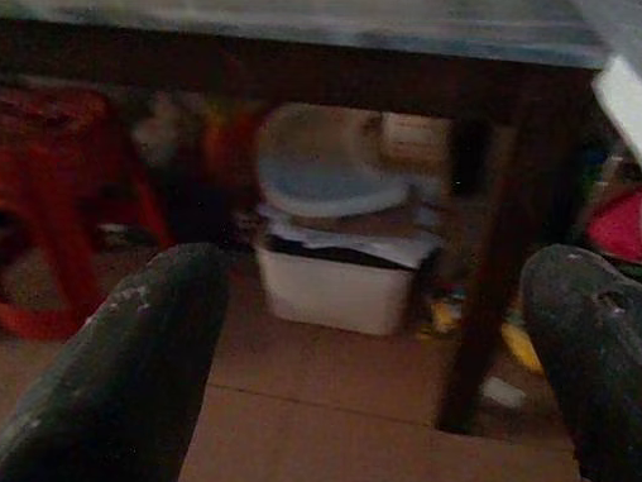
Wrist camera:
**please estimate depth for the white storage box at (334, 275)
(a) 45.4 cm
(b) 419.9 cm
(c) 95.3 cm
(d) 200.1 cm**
(c)

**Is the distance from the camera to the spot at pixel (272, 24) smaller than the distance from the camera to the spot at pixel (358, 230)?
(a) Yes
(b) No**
(a)

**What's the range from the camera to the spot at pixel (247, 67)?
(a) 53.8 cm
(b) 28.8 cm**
(a)

